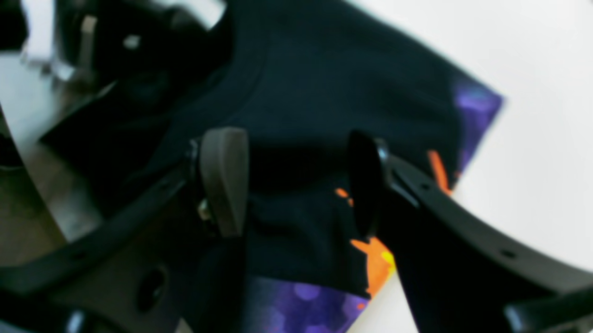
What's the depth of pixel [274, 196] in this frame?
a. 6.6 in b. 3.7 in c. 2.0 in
a.
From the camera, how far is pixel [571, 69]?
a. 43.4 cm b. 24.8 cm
b.
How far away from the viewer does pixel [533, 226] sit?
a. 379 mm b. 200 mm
b.
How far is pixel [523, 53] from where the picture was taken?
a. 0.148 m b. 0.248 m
b.
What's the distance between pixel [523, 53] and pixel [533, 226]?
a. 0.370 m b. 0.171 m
b.
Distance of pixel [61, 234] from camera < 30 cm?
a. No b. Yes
b.
